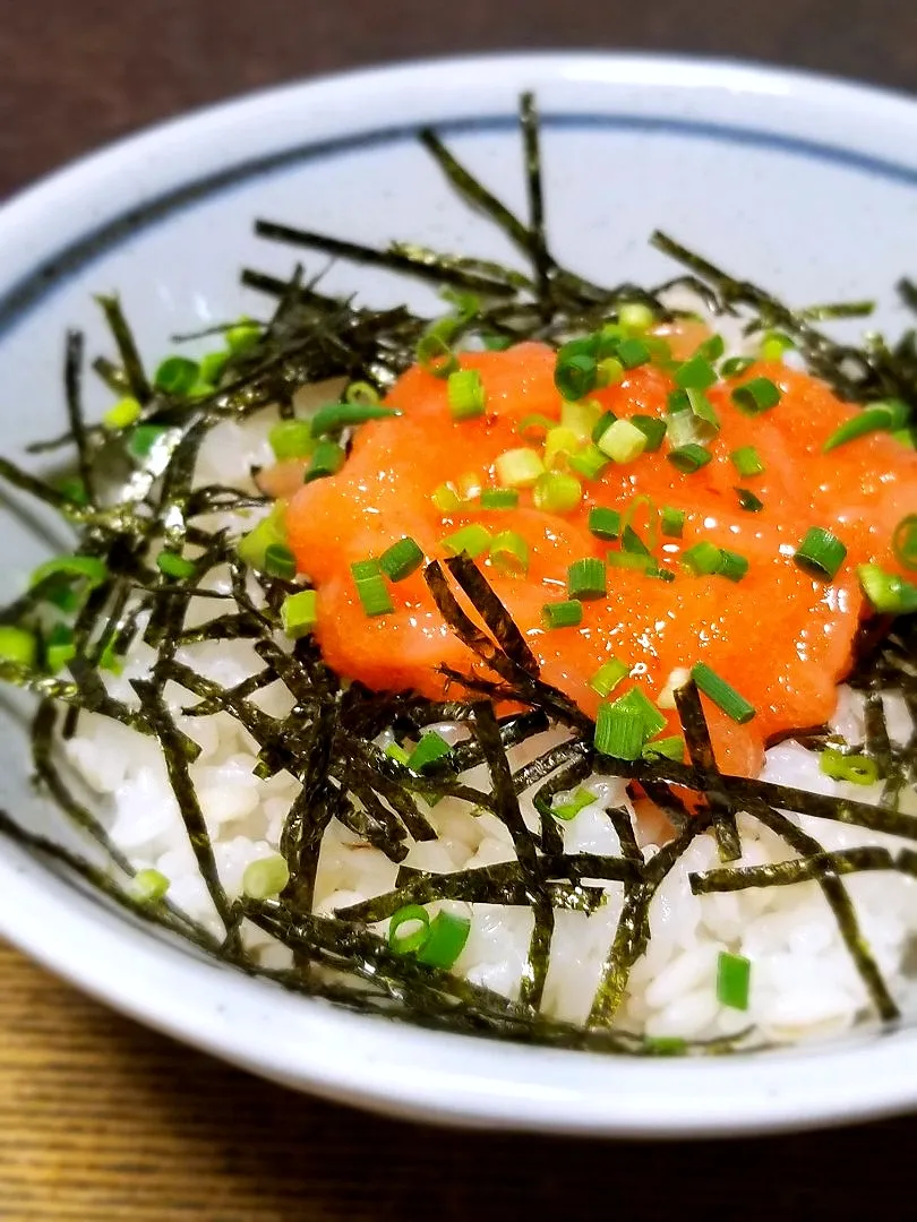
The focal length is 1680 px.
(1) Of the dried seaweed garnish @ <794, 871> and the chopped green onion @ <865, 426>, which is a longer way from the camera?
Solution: chopped green onion
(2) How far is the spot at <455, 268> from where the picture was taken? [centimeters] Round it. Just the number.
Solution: 31
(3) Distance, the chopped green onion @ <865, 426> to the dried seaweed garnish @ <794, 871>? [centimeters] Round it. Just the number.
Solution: 8
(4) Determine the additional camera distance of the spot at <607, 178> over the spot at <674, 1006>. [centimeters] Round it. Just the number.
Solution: 9
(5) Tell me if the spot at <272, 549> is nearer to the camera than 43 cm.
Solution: Yes.
